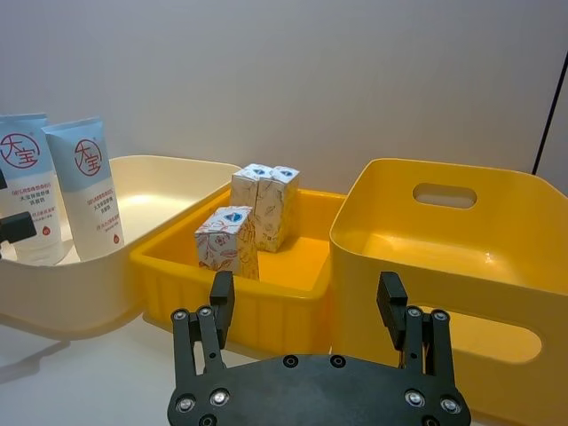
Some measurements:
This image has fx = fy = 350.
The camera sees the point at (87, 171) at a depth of 35.6 cm.
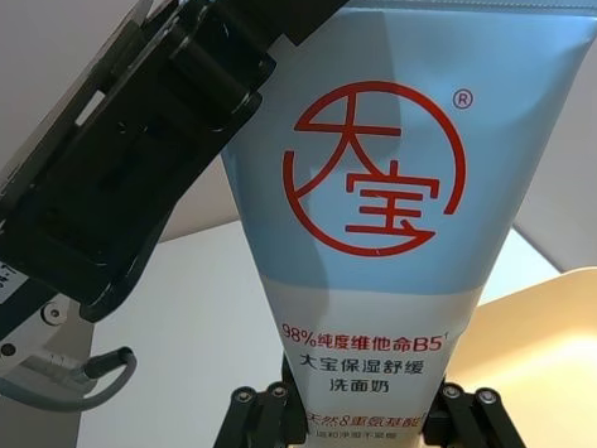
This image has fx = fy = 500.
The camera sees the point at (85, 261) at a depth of 8.5 cm.
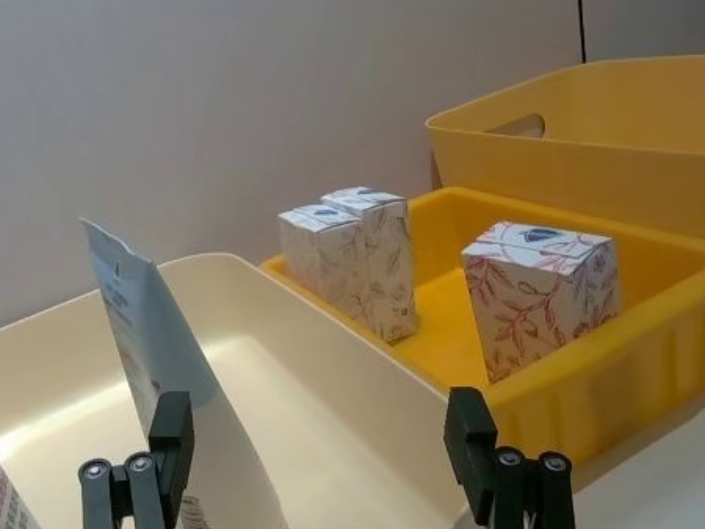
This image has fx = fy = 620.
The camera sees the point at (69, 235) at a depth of 43.3 cm.
